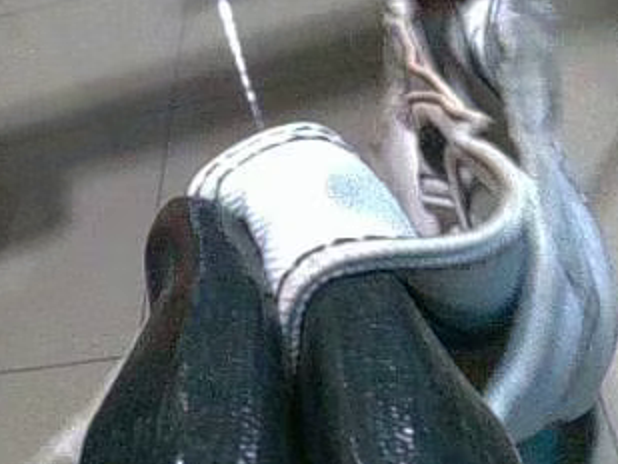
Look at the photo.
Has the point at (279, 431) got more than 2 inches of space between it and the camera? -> yes
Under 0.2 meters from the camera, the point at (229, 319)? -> yes
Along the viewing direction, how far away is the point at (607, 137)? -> About 1069 millimeters from the camera.
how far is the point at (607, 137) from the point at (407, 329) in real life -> My estimate is 1070 millimeters.
